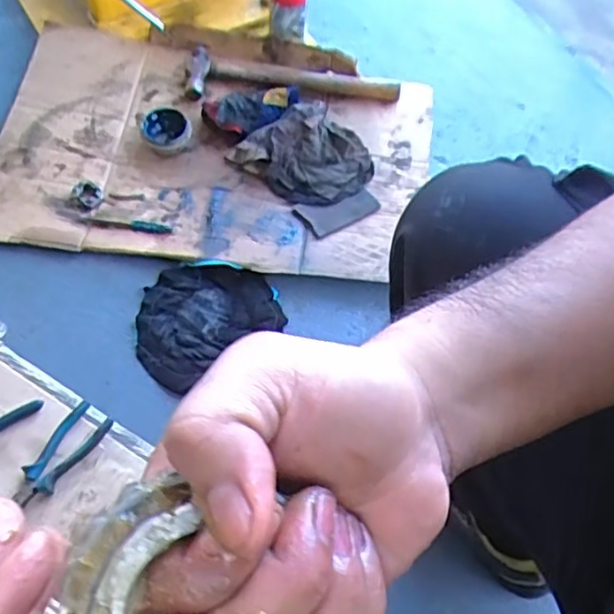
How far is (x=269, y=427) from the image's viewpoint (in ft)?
0.57

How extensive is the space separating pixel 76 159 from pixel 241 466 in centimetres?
94.1

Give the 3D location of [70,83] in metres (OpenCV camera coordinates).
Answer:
(-0.391, -0.369, 1.068)

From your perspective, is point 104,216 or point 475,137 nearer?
point 104,216

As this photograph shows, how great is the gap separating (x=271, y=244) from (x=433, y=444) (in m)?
0.70

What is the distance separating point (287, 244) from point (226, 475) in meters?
0.76

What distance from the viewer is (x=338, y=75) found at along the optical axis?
3.560 ft

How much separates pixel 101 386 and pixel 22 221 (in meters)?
0.29

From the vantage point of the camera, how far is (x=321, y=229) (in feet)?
3.04

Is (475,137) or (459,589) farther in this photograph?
(475,137)

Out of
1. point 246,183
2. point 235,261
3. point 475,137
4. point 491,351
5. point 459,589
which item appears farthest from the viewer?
point 475,137

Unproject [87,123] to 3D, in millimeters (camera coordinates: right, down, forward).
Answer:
(-350, -293, 1031)

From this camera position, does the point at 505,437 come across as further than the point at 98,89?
No

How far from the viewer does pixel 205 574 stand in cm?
16.9

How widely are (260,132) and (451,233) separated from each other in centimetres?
67.8

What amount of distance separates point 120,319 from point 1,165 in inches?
13.32

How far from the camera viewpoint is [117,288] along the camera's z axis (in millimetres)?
887

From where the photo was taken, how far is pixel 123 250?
0.91 meters

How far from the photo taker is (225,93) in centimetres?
104.9

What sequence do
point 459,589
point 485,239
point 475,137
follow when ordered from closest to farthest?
point 485,239, point 459,589, point 475,137

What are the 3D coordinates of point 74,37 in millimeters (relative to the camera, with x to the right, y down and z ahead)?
(-396, -459, 1101)

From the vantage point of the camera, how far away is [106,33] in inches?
44.26

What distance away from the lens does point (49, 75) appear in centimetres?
106.7
